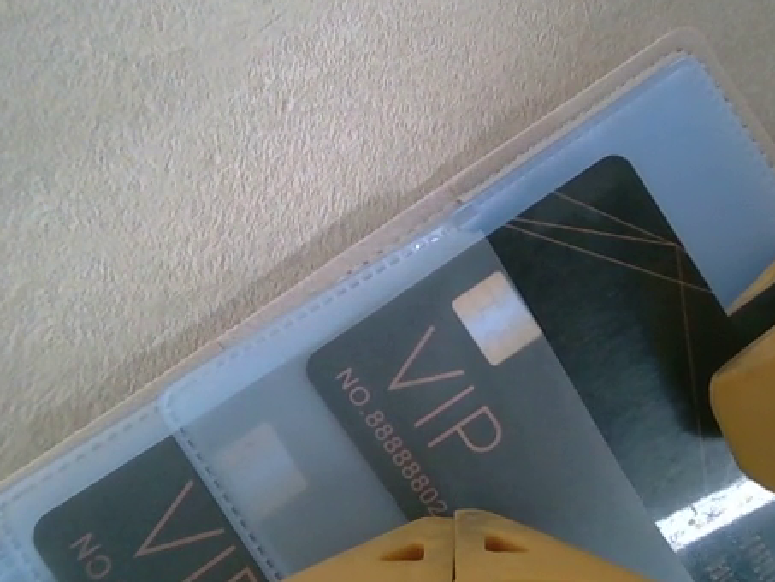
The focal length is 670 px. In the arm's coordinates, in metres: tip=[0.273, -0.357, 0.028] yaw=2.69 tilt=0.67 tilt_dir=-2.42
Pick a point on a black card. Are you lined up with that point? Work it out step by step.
Black card: at (146, 553)
Going straight down, the gripper lands at: (428, 529)
Offset right in the picture ≈ -0.041 m
Offset up in the picture ≈ 0.000 m
Picture right, in the arm's axes = (cos(yaw), sin(yaw)) = (cos(2.69), sin(2.69)) = (-0.900, 0.436)
Picture up, in the arm's axes = (-sin(yaw), cos(yaw)) = (-0.436, -0.900)
Move = offset right × picture right + offset up × picture up = -0.041 × (-0.900, 0.436) + 0.000 × (-0.436, -0.900) = (0.037, -0.018) m
New position = tip + move = (0.273, -0.357) + (0.037, -0.018) = (0.310, -0.375) m
Length of the move = √(0.037² + (-0.018)²) = 0.041 m
Lined up (within 0.02 m)? 0.041 ≥ 0.02, so no
